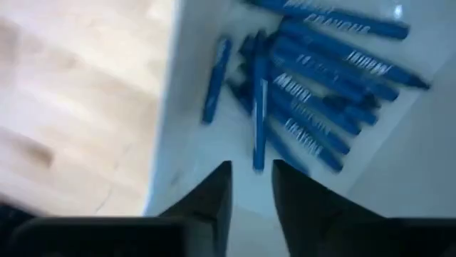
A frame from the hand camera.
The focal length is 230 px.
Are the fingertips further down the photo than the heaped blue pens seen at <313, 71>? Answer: yes
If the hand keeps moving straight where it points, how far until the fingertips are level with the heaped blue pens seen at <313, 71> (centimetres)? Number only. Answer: 3.4
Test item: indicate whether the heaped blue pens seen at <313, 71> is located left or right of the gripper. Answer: right
